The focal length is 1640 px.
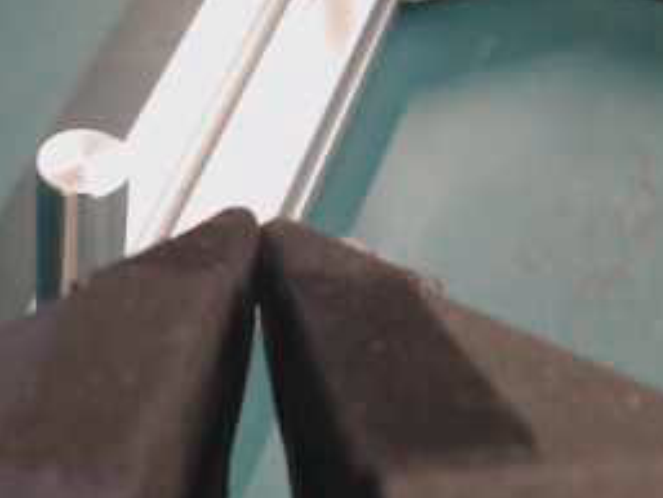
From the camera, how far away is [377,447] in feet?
0.284

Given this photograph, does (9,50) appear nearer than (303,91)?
No

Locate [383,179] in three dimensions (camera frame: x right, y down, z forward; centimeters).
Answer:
(1.0, -1.4, 32.3)

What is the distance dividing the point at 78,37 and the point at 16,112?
0.083 feet

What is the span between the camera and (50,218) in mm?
203

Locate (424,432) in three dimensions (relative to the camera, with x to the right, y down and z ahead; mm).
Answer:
(5, 10, 89)

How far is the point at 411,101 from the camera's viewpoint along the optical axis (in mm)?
338

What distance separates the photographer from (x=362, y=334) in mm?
109

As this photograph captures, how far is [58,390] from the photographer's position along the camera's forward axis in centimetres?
9.5

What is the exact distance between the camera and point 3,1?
344 mm

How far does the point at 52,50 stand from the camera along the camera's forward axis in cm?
33.6

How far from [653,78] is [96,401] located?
27.4cm

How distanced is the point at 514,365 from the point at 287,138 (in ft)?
0.651

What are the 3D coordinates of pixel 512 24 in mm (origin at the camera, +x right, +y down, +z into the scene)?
(39, -49, 358)

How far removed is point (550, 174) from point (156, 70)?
8.3 cm

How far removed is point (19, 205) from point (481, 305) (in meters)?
0.088

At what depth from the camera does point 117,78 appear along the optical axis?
0.333 meters

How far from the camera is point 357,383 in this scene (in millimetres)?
98
